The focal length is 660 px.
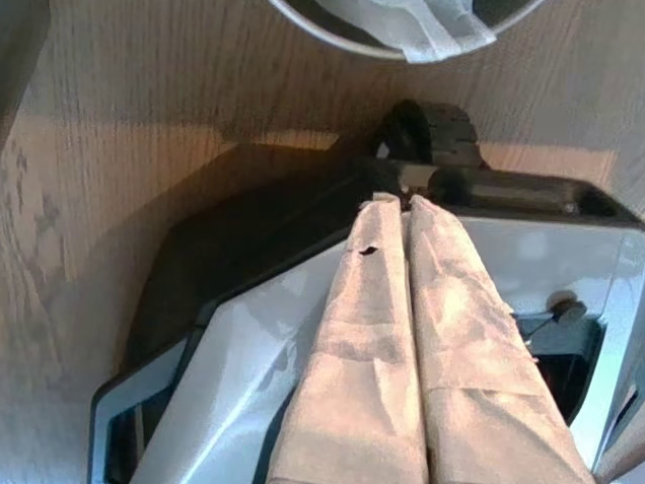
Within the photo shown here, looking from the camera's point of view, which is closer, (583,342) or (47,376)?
(583,342)

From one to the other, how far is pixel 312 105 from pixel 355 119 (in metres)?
0.051

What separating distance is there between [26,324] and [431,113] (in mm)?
486

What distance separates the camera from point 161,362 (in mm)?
516

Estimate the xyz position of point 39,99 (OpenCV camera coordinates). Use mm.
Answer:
(-253, -126, 596)

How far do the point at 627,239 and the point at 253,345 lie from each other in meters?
0.311

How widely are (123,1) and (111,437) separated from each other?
1.230ft

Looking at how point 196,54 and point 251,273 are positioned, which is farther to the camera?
point 196,54

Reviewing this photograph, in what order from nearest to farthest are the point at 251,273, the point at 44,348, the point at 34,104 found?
1. the point at 251,273
2. the point at 34,104
3. the point at 44,348

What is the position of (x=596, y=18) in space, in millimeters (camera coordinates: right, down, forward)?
(305, -248, 728)

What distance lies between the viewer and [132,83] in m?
0.614

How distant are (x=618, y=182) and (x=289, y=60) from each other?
473mm

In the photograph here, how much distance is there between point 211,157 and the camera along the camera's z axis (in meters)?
0.675

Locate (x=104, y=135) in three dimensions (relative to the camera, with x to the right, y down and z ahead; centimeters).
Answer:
(-20.6, -10.0, 63.1)

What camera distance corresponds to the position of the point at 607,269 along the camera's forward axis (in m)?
0.542

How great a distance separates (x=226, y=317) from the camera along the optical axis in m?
0.483

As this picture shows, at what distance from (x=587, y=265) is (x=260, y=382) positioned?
280 mm

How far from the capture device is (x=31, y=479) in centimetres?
87.1

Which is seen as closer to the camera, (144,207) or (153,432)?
(153,432)

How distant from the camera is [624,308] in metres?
0.580

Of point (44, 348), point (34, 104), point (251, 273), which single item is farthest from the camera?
point (44, 348)

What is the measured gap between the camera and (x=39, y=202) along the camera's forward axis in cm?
64.9

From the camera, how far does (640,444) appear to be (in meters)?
1.253
